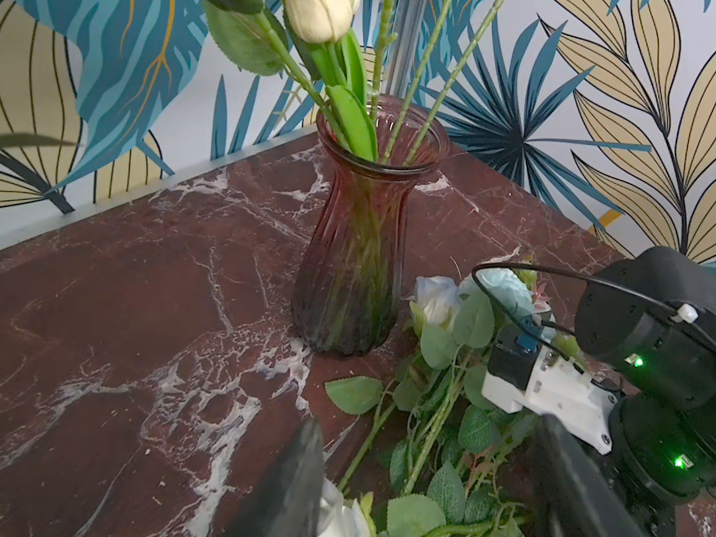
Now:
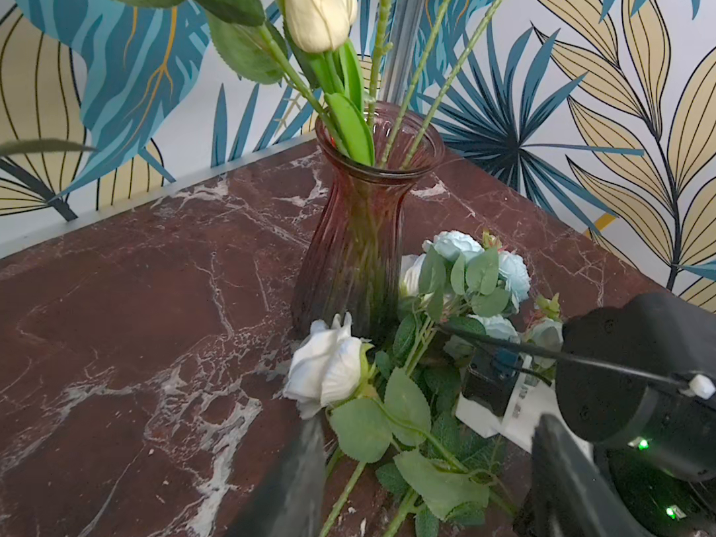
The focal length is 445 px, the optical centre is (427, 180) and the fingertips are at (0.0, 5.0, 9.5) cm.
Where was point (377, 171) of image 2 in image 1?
[380, 167]
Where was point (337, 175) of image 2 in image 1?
[339, 170]
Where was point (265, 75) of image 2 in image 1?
[264, 66]
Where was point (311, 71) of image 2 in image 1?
[312, 62]
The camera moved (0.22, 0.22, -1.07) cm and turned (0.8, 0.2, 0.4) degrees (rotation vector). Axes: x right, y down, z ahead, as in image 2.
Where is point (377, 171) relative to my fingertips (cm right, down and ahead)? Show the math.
In image 1: (380, 167)
Lens distortion: small
Without the rotation = (380, 167) rotated by (-0.8, -0.2, -0.4) degrees = (378, 174)
Disparity in y = 174 - 171 = 3 px, too small to triangulate
Depth by eye ≈ 30.7 cm
Right of the camera = (x - centre x) * depth / focal length = (377 - 427) * 30.7 / 445 = -3.4 cm
Down from the camera = (y - centre y) * depth / focal length = (171 - 180) * 30.7 / 445 = -0.6 cm
Offset = (right, down, depth) - fingertips = (-3.4, -0.6, 30.7) - (0.0, 5.0, 9.5) = (-3.4, -5.6, 21.2) cm
Between the fingers? no
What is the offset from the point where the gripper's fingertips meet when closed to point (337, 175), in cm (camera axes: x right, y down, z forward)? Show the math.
In image 1: (339, 170)
Lens distortion: small
Without the rotation = (339, 170) rotated by (-0.8, -0.2, -0.4) degrees = (337, 177)
Disparity in y = 177 - 175 = 2 px, too small to triangulate
Depth by eye ≈ 33.1 cm
Right of the camera = (x - centre x) * depth / focal length = (337 - 427) * 33.1 / 445 = -6.7 cm
Down from the camera = (y - centre y) * depth / focal length = (175 - 180) * 33.1 / 445 = -0.4 cm
Offset = (right, down, depth) - fingertips = (-6.7, -0.4, 33.1) - (0.0, 5.0, 9.5) = (-6.7, -5.4, 23.6) cm
Between the fingers? no
